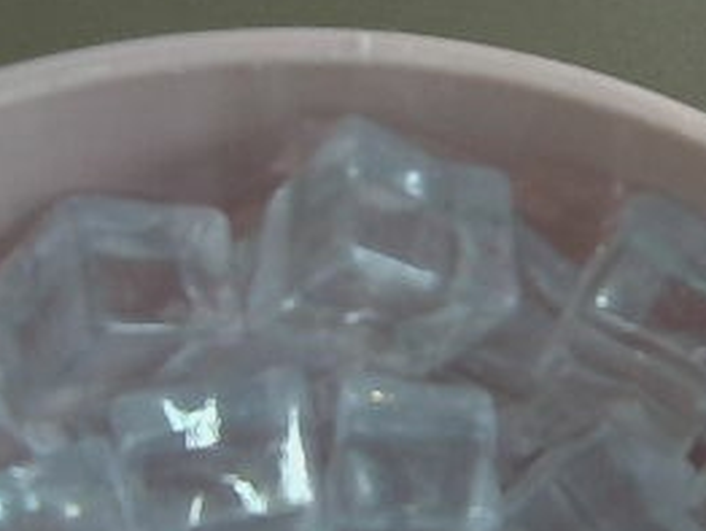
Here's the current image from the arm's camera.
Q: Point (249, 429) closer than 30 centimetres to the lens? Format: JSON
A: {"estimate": true}
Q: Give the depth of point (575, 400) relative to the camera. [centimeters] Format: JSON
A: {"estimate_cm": 16.1}
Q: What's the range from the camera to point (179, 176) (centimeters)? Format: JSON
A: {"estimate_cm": 14.5}
